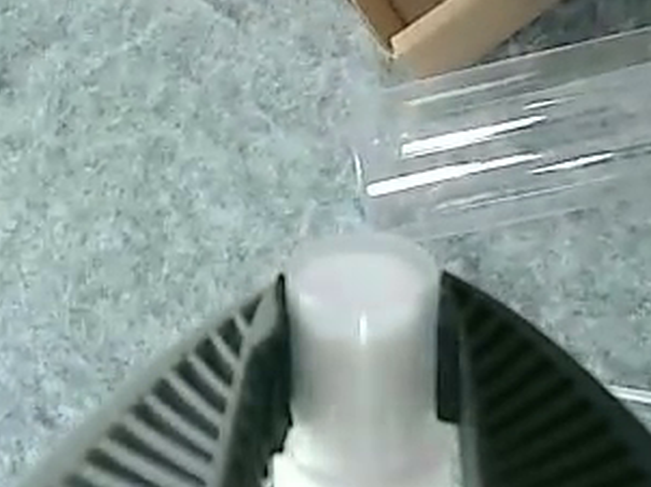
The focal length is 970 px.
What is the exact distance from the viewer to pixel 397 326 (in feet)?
0.407

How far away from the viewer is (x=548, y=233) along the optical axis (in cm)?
26.9

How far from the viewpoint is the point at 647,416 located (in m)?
0.259

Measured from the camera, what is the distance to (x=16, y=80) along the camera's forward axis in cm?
37.0

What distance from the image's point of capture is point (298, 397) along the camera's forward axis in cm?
13.2

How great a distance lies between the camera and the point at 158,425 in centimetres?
10.6

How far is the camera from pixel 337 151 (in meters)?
0.317

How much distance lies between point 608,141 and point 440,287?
0.148m

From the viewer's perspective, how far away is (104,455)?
0.335 ft

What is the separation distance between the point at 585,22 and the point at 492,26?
2.9 cm

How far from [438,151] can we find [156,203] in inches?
4.45

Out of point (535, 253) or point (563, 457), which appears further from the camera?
point (535, 253)

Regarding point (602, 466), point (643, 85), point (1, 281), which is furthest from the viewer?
point (1, 281)

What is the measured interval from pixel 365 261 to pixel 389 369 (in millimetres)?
15

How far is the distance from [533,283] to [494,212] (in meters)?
0.023

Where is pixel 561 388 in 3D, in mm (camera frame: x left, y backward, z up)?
(-26, -107, -16)

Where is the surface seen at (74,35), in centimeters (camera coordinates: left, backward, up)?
(9.0, -36.1, 7.6)

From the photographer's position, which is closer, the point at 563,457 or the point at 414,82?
the point at 563,457

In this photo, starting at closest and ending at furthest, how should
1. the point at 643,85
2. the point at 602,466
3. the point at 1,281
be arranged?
the point at 602,466 < the point at 643,85 < the point at 1,281

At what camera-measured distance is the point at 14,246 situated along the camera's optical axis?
0.370m

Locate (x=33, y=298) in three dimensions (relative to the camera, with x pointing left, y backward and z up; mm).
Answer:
(105, -366, -20)

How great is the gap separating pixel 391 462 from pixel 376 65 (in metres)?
0.200
